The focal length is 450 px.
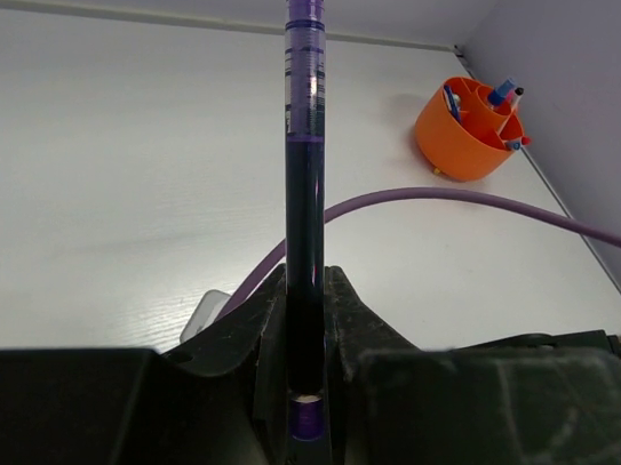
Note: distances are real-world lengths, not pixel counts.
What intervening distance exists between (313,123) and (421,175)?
58.5 cm

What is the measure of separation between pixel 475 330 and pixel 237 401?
1.775ft

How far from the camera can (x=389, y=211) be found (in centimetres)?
59.7

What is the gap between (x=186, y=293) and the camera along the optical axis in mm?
437

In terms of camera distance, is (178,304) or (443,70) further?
(443,70)

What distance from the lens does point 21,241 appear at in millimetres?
404

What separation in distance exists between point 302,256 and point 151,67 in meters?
0.544

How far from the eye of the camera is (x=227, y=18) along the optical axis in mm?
690

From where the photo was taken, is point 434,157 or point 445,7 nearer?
point 434,157

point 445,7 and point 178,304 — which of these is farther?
point 445,7

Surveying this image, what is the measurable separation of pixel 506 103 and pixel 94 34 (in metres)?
0.561

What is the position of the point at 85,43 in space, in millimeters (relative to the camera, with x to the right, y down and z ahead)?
(-275, -231, 548)

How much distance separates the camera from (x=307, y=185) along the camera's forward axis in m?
0.106

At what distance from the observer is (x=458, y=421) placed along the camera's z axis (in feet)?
0.101

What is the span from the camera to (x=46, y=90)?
0.492m

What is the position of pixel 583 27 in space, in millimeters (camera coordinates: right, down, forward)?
(473, -354, 743)

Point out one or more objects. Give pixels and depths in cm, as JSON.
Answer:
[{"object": "orange cup", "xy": [455, 152], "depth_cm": 62.8}, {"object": "thin purple pen", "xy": [304, 161], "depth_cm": 10.5}]

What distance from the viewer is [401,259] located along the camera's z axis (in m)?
0.562
